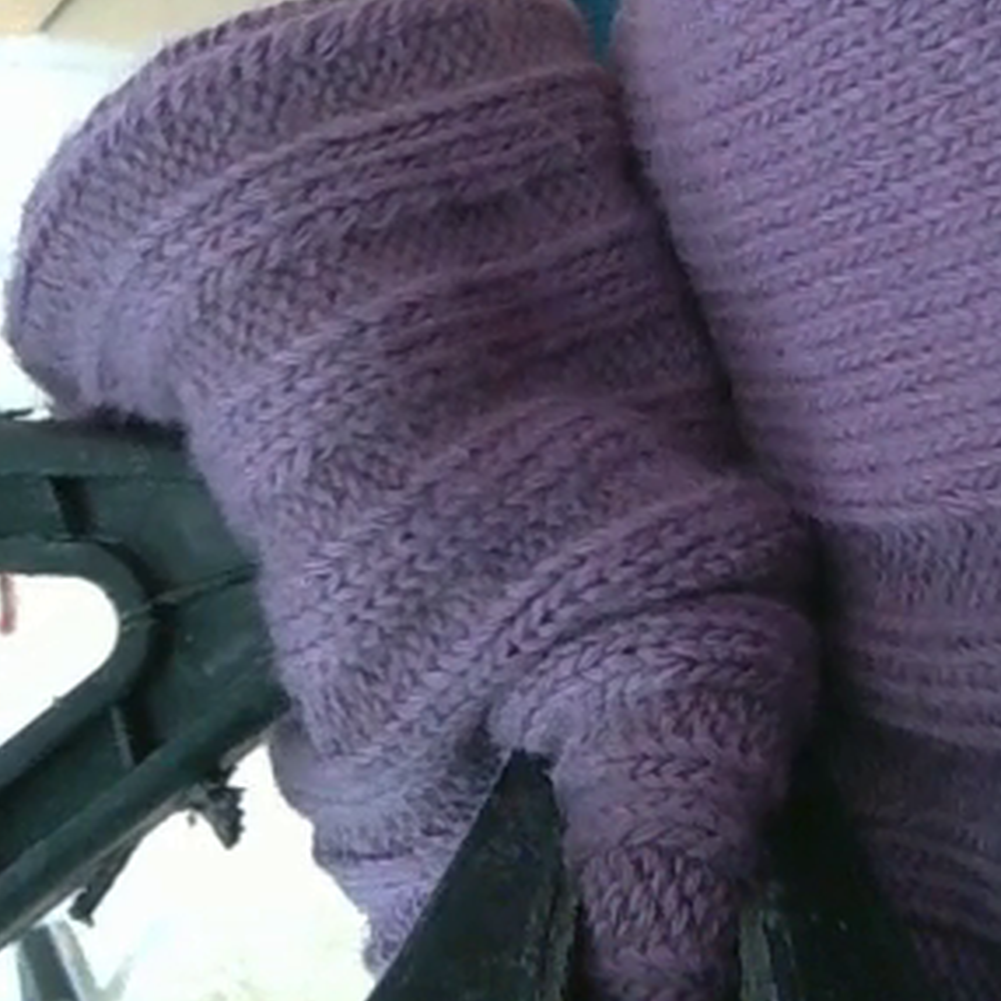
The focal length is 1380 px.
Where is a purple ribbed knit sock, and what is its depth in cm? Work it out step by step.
Position in the image: (351, 243)
Edge pixels: (207, 33), (733, 922)
Span in the image = √((733 − 207)² + (922 − 33)²) = 1033 px
Physical span ≈ 6.0 cm
Depth = focal length × physical span / span in the image = 1380 × 6.0 / 1033 = 8.0 cm
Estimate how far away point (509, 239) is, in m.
0.088
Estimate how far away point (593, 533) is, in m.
0.081
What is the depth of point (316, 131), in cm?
8.4
